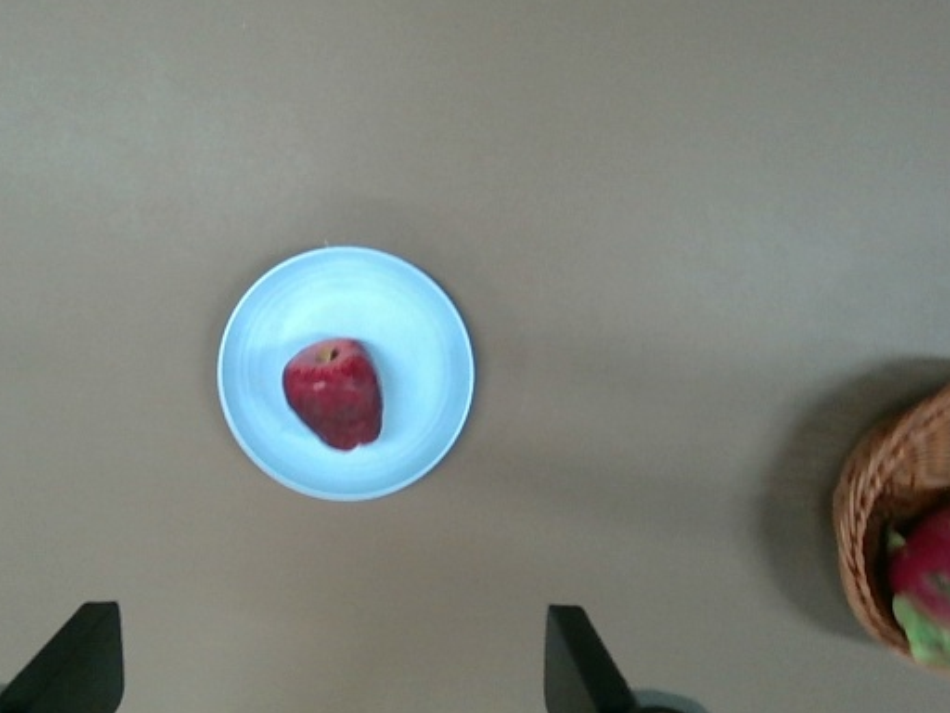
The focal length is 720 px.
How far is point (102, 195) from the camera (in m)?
0.56
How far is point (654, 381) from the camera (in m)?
0.58
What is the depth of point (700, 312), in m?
0.57
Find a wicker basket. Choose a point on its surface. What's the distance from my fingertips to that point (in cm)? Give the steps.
Where the fingertips would meet: pixel (333, 647), depth ≈ 16.4 cm
Wicker basket: pixel (906, 465), depth ≈ 56.0 cm
Ahead = object depth - fingertip depth = 56.0 - 16.4 = 39.6 cm
Right of the fingertips ≈ 42.5 cm
Down from the fingertips ≈ 0.8 cm
Distance = √(ahead² + right² + down²) = √(39.6² + 42.5² + 0.8²) = 58.1 cm
